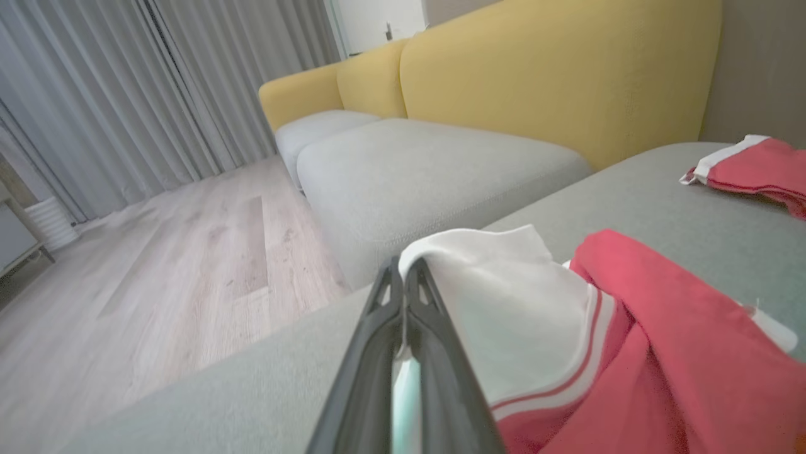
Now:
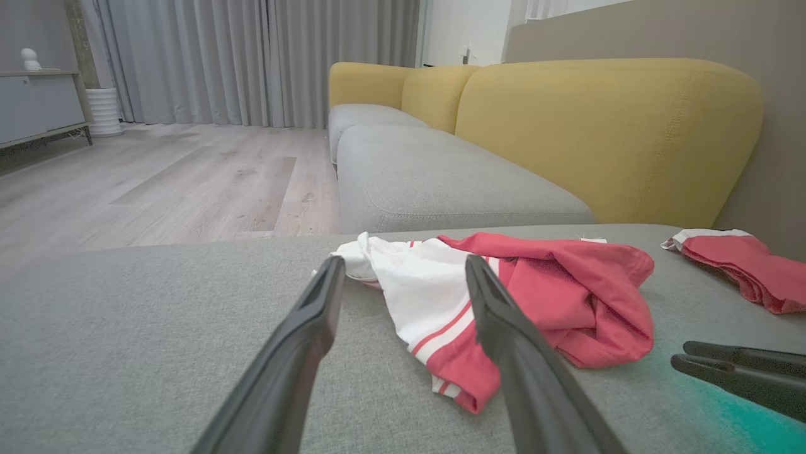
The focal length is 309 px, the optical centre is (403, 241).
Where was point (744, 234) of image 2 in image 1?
[761, 139]
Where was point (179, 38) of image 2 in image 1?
[96, 120]
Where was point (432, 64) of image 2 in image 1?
[357, 51]
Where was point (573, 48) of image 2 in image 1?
out of view
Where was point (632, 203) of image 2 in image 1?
[620, 134]
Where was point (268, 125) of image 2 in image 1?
[220, 171]
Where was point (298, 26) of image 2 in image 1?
[210, 62]
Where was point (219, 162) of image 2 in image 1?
[187, 231]
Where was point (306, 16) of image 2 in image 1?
[213, 48]
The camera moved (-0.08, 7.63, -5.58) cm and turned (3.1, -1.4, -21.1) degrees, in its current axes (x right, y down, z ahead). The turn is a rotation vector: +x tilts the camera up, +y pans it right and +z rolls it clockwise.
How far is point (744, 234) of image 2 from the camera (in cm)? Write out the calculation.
Match in image 1: (761, 139)
Lens distortion: too large to triangulate
Depth ≈ 42.6 cm
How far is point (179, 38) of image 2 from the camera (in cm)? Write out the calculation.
Match in image 1: (96, 120)
Lens distortion: too large to triangulate
Depth ≈ 272.4 cm
